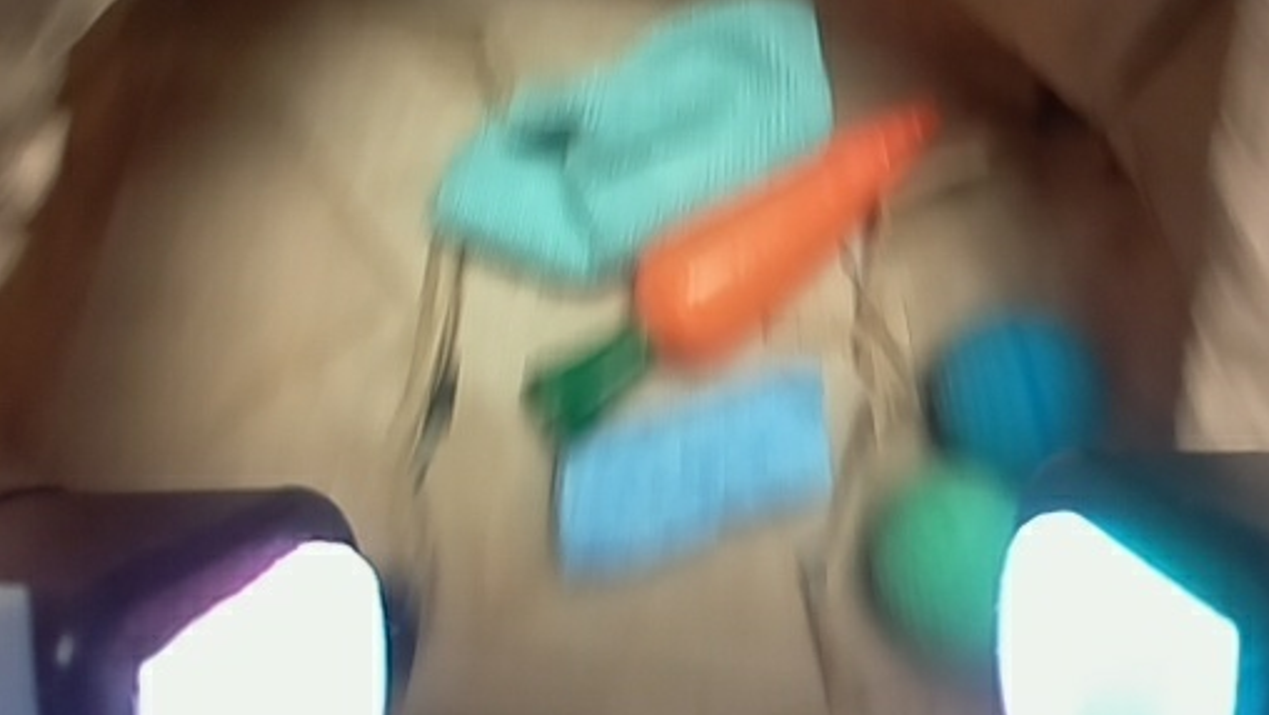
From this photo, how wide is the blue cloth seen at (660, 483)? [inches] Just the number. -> 1.3
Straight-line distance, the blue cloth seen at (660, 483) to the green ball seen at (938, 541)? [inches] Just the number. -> 2.4
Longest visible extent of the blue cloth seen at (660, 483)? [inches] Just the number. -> 2.5
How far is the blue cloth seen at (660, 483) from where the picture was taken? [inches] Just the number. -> 7.2
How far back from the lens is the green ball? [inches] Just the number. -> 6.7
